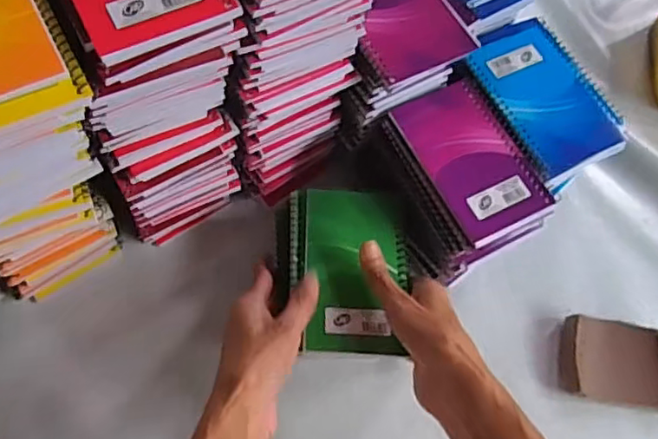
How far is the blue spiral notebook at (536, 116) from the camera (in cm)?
50.2
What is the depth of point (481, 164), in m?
0.47
